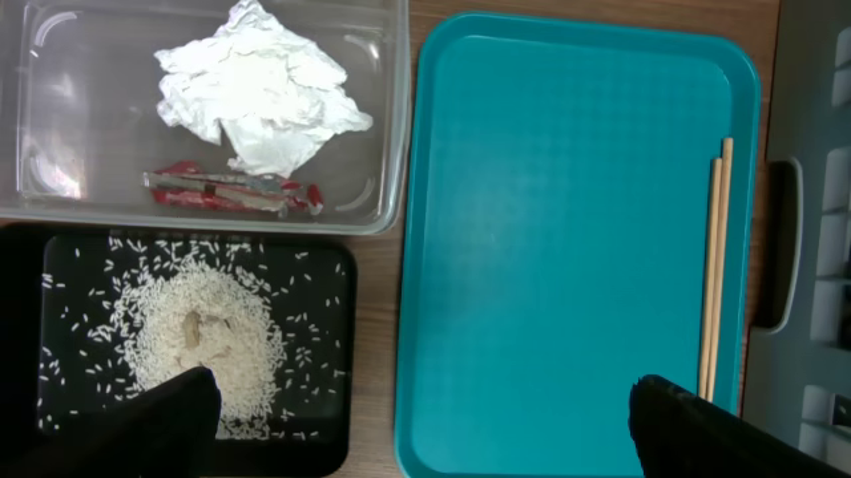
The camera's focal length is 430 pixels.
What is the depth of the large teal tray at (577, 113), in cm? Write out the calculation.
Real span ~ 30.4 cm
Edges: (406, 242), (746, 268)
Span in the image = sqrt((746 - 406)**2 + (268 - 242)**2) = 341 px
Depth = focal length * real span / span in the image = 430 * 30.4 / 341 = 38.3 cm
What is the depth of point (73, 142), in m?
0.346
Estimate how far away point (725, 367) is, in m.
0.388
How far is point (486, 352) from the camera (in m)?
0.379
